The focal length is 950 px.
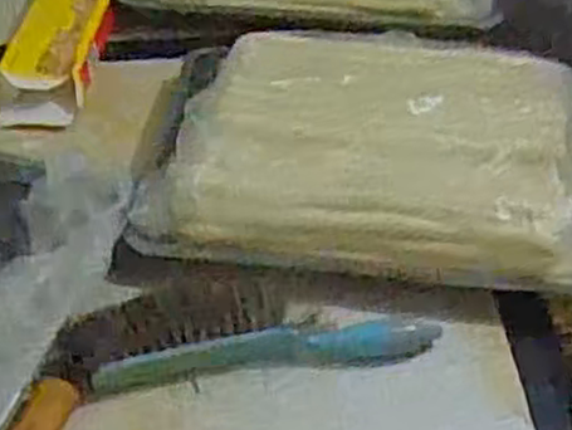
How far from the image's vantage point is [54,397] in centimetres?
79.5

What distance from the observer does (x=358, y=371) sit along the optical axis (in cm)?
84.0

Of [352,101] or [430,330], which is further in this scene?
[352,101]

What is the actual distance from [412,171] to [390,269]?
9.5 cm

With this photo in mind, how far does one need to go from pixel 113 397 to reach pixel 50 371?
56 millimetres

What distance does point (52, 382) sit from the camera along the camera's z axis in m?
0.800

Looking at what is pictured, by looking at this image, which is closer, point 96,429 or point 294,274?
point 96,429

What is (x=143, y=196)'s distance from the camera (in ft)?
3.066

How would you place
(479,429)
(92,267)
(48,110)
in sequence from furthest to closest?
1. (48,110)
2. (92,267)
3. (479,429)

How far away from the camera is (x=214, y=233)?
0.884m

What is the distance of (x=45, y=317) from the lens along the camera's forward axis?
2.732 ft

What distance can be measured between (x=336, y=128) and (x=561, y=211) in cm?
23.0

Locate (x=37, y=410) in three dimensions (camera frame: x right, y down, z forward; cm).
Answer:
(-20.2, 15.9, 78.5)

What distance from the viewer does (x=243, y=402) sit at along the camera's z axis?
82.5 centimetres

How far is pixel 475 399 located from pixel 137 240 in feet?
1.117

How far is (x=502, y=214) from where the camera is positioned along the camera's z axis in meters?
0.853

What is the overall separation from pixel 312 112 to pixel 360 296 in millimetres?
194

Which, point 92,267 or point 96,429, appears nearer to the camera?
point 96,429

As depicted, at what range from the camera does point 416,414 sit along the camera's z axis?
0.812 meters

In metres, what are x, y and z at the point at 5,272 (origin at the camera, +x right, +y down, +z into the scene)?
(-0.260, 0.053, 0.896)

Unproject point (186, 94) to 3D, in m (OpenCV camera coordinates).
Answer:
(-0.106, -0.128, 1.021)

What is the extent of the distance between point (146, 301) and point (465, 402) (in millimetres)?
294

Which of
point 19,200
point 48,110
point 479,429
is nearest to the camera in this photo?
point 479,429
